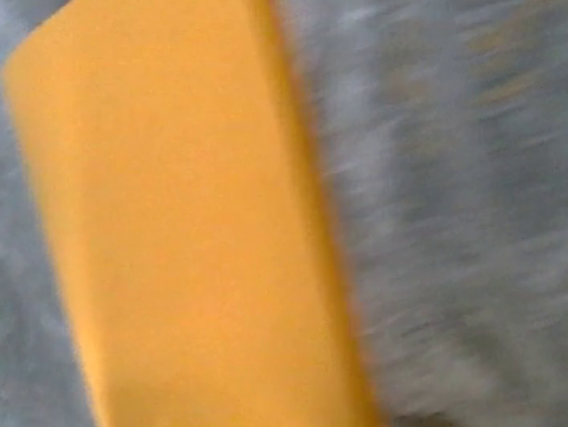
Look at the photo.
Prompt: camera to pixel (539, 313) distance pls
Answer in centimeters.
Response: From where the picture was taken, pixel (539, 313) is about 7.5 cm away.

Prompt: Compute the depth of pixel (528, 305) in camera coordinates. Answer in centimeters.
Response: From where the picture was taken, pixel (528, 305) is about 7.6 cm away.

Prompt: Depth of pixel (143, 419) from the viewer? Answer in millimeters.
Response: Pixel (143, 419) is at a depth of 148 mm.

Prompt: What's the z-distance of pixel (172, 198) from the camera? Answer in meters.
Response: In camera coordinates, pixel (172, 198) has a depth of 0.124 m.

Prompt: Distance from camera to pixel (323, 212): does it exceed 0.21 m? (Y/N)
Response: N

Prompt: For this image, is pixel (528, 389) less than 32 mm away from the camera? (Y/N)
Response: N

